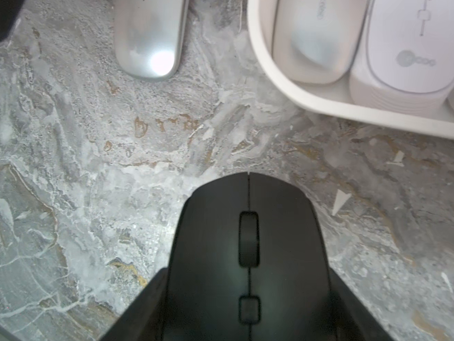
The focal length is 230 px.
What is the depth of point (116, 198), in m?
0.198
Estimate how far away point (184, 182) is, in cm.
19.0
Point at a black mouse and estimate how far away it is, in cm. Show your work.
Pixel: (259, 285)
Opposite edges: (169, 265), (328, 265)
Span in the image = 328 - 169 = 159 px
Actual span: about 5.3 cm
Distance = focal length * actual span / span in the image = 230 * 5.3 / 159 = 7.7 cm
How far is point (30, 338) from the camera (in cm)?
20.6
